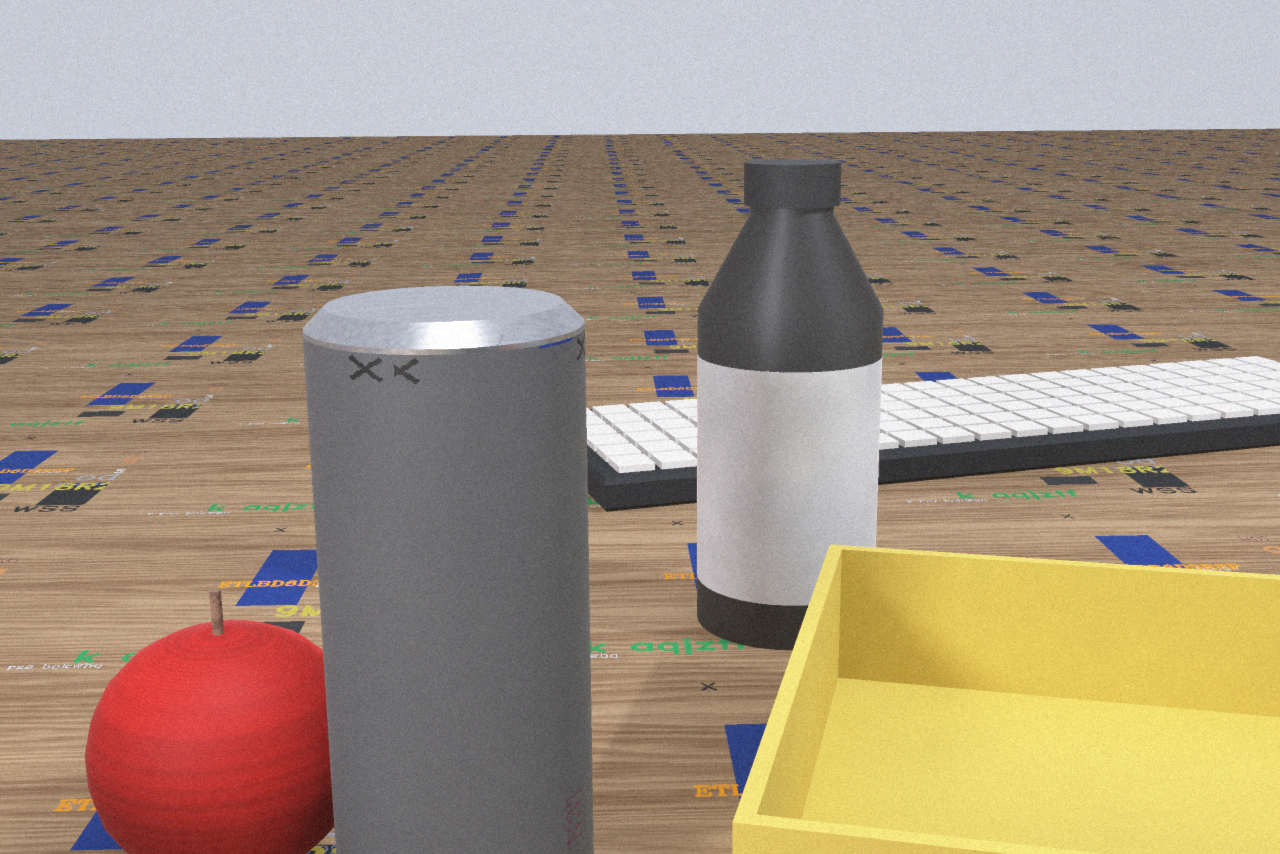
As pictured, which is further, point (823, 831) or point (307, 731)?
point (307, 731)

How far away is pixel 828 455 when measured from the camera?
43.4 centimetres

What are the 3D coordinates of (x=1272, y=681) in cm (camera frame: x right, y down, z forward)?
(17.3, 7.0, 39.0)

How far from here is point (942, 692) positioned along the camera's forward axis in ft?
1.341

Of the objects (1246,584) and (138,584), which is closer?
(1246,584)

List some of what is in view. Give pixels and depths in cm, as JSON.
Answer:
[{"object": "bottle", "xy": [784, 406], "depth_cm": 42.9}]

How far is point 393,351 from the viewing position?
0.245 metres

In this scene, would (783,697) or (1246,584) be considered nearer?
(783,697)

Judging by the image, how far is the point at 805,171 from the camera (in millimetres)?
426

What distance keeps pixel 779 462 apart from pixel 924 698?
0.082 metres

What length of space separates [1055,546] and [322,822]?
328 mm

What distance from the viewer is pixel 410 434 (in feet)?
0.816

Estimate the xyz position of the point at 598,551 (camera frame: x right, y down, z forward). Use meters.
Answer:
(-0.016, 0.047, 0.542)

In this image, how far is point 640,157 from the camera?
3205 millimetres

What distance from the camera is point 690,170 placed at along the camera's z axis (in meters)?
2.746

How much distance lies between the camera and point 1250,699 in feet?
1.286

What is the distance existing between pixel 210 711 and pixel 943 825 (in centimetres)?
17.0

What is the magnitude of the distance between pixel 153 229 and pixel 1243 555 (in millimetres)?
1477
